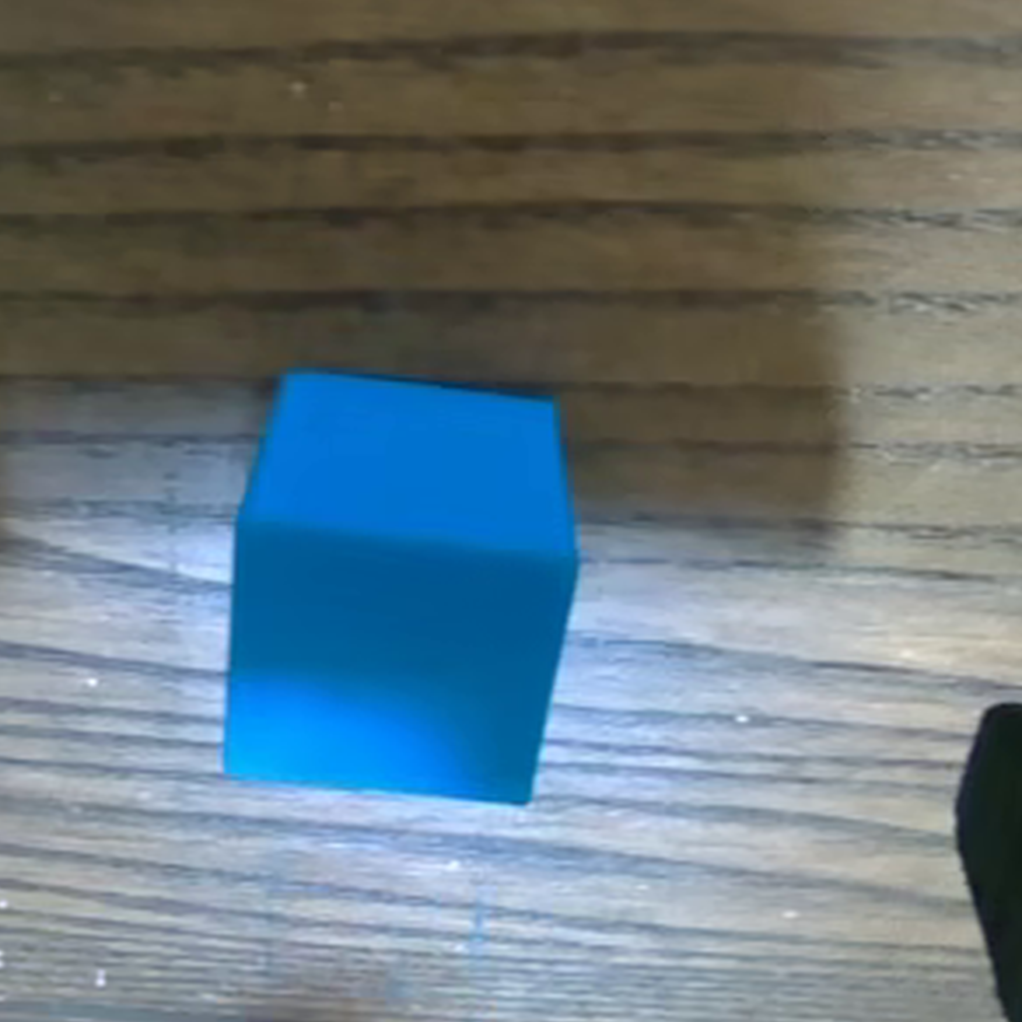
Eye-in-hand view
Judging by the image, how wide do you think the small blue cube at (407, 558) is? Approximately 2.5 cm
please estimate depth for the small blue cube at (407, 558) Approximately 8.5 cm
